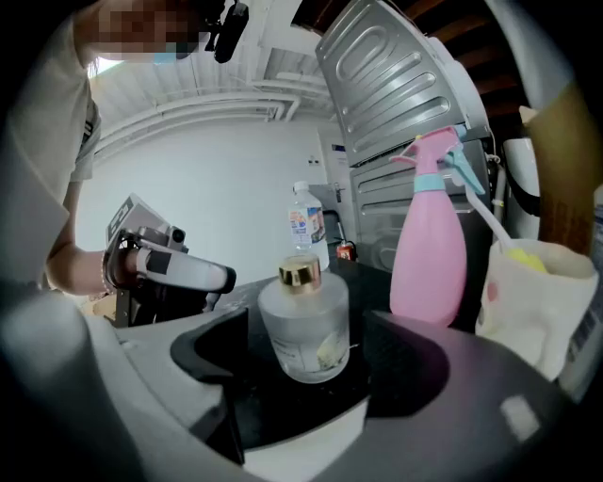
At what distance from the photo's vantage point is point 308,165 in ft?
6.69

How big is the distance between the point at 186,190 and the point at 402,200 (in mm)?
2098

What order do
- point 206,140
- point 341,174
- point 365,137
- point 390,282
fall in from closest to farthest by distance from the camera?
1. point 390,282
2. point 365,137
3. point 206,140
4. point 341,174

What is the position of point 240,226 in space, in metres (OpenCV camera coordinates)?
(-0.795, -0.165, 1.729)

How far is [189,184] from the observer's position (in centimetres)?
143.1

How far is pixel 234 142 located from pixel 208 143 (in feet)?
1.13

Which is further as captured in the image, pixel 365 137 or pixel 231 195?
pixel 231 195

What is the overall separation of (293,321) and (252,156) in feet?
6.95

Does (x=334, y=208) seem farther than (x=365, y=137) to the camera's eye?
Yes

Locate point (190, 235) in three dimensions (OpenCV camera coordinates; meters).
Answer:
(-1.382, -0.043, 1.491)

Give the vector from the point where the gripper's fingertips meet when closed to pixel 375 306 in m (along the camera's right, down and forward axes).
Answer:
(0.105, 0.038, 0.063)

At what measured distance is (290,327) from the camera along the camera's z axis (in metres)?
0.08

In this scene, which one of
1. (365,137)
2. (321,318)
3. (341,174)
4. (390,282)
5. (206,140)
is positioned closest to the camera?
(321,318)

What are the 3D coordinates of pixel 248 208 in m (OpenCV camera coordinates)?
(-0.705, -0.398, 1.747)

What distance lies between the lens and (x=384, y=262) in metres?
0.53

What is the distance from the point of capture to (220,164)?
1556 mm

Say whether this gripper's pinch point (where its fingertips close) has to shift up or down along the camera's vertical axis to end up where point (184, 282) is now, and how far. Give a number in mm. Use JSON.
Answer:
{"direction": "up", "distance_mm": 18}

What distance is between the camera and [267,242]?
1881 mm

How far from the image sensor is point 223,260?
167.5 centimetres

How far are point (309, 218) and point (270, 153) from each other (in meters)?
1.97

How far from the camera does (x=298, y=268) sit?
0.09m

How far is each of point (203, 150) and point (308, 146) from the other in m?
1.52

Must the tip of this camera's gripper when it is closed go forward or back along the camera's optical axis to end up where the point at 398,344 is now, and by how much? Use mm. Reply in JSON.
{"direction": "back", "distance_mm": 62}

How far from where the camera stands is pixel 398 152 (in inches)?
14.66

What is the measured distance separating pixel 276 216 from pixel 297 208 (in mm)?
1670

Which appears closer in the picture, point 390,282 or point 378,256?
point 390,282

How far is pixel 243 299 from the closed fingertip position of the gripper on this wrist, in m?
0.18
